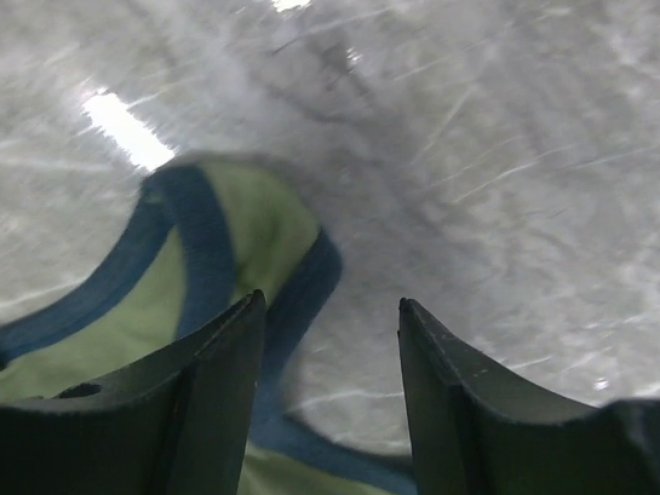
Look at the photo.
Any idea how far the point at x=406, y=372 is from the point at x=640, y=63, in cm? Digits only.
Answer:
13.8
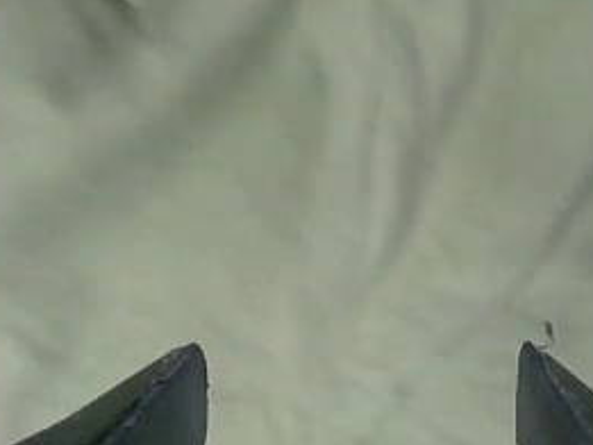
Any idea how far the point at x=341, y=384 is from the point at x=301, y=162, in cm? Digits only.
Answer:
6.9
